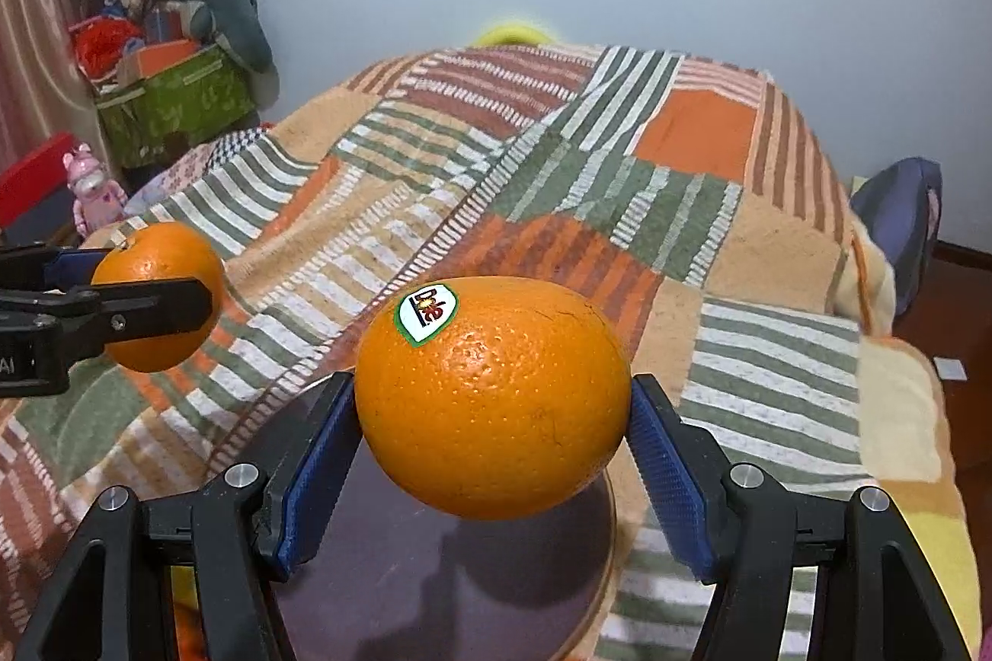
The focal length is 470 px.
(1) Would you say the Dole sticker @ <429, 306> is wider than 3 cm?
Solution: No.
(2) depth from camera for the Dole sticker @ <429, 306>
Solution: 9.6 cm.
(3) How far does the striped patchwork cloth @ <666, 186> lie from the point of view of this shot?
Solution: 39.0 cm.
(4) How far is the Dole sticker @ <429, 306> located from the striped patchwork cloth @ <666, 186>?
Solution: 34.7 cm.
